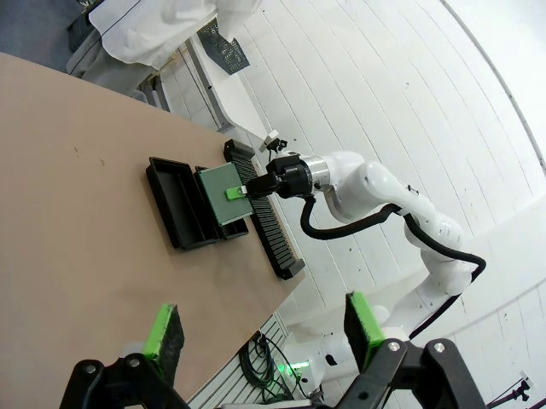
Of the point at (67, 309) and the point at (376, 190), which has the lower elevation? The point at (67, 309).
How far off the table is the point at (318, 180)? Roughly 26.6 cm.
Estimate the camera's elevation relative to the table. Roughly 34.7 cm.
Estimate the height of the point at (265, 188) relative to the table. Roughly 17.2 cm.
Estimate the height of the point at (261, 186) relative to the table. Roughly 16.6 cm.
